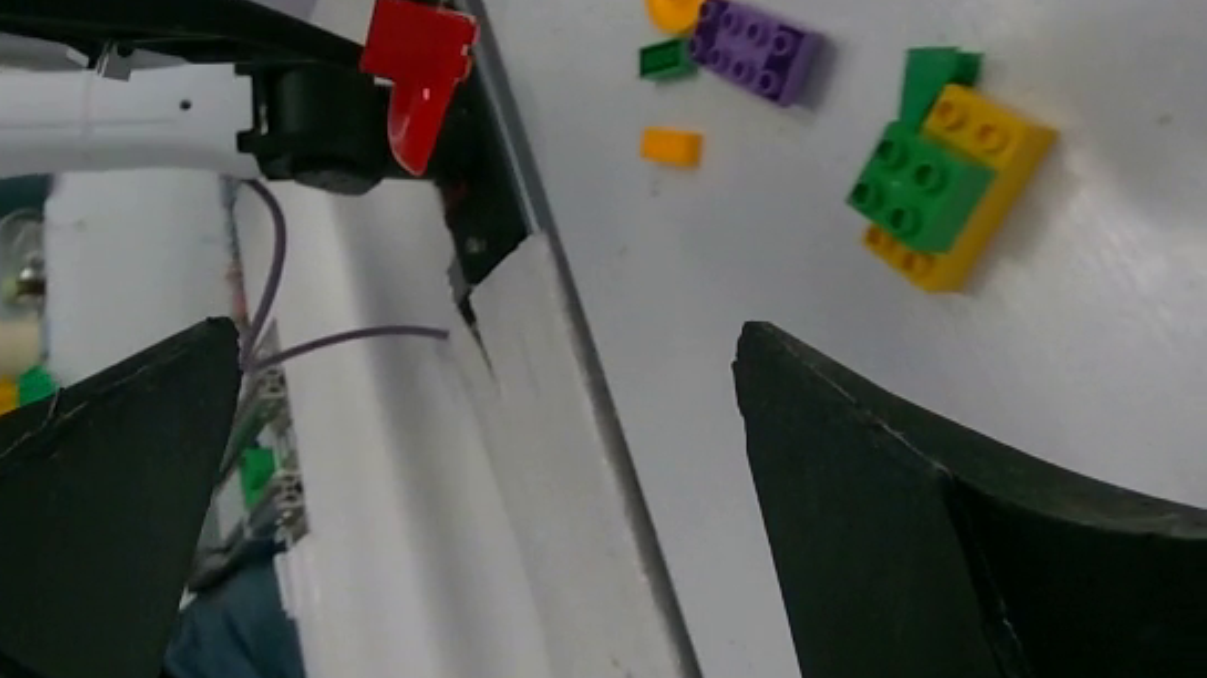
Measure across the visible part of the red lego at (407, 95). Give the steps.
Physical size ≈ 3.2 cm
Opposite edges: (394, 150), (430, 6)
Size in the image = √((430 − 394)² + (150 − 6)²) = 148 px
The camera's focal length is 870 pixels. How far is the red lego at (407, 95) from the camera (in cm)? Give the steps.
Depth = focal length × physical size ÷ size in the image = 870 × 3.2 ÷ 148 = 18.8 cm
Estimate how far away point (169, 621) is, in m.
0.12
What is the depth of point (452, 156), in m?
0.58
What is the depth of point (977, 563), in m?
0.07
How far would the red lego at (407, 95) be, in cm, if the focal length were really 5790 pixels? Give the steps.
Depth = focal length × physical size ÷ size in the image = 5790 × 3.2 ÷ 148 = 125.2 cm
